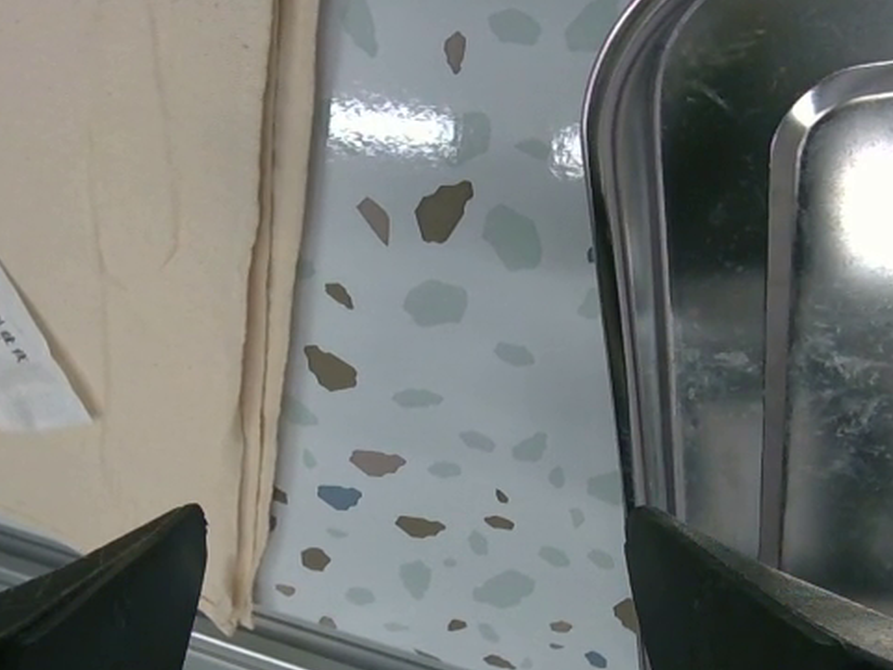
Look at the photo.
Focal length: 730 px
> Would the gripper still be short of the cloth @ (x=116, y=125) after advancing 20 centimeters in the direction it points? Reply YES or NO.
NO
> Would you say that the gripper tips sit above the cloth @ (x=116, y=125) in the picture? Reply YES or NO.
NO
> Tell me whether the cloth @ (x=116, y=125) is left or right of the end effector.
left
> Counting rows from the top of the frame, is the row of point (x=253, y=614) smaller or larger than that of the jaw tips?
larger
